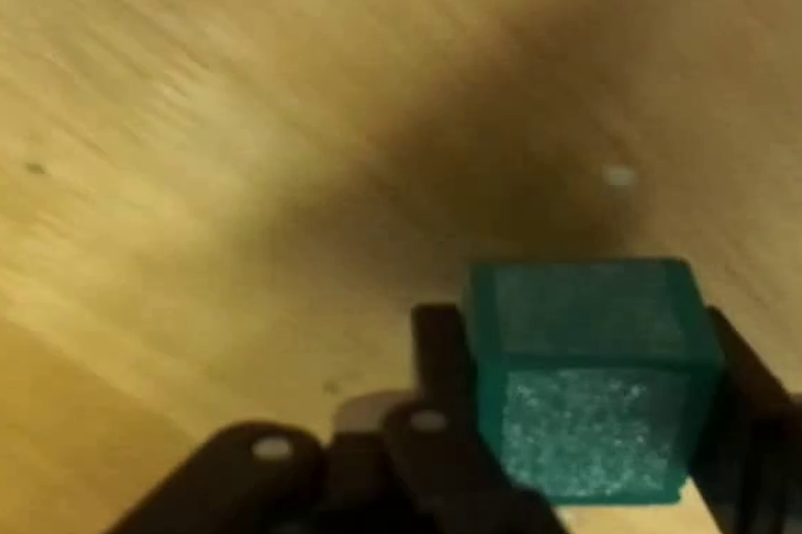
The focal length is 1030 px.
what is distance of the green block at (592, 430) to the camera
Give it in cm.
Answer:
I'd say 14.8 cm.
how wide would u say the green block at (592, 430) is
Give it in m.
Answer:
Somewhere near 0.034 m.
